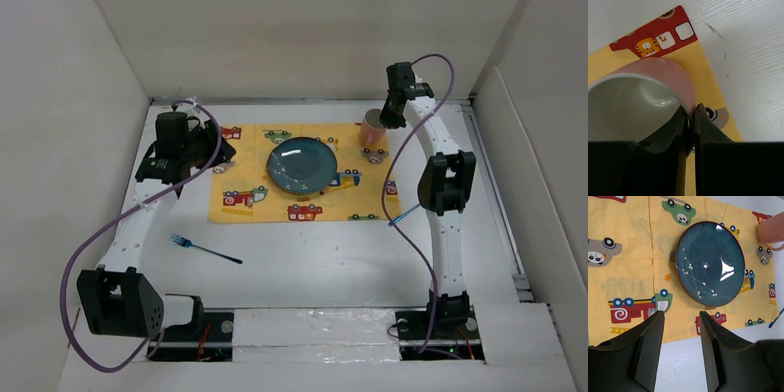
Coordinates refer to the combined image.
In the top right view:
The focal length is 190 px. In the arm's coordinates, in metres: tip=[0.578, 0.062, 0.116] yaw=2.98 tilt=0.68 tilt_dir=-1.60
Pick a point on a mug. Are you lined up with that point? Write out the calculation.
Mug: at (626, 103)
Spot straight below the gripper: (702, 85)
Offset right in the image ≈ -0.069 m
Offset up in the image ≈ -0.006 m
Image right, in the arm's axes = (cos(yaw), sin(yaw)) = (cos(2.98), sin(2.98)) = (-0.987, 0.161)
Image up, in the arm's axes = (-sin(yaw), cos(yaw)) = (-0.161, -0.987)
Move = offset right * image right + offset up * image up = -0.069 * (-0.987, 0.161) + (-0.006) * (-0.161, -0.987) = (0.069, -0.005) m
New position = tip + move = (0.578, 0.062) + (0.069, -0.005) = (0.647, 0.057) m
Distance to move = sqrt(0.069^2 + (-0.005)^2) = 0.069 m
Lined up (within 0.02 m)? 0.069 >= 0.02, so no
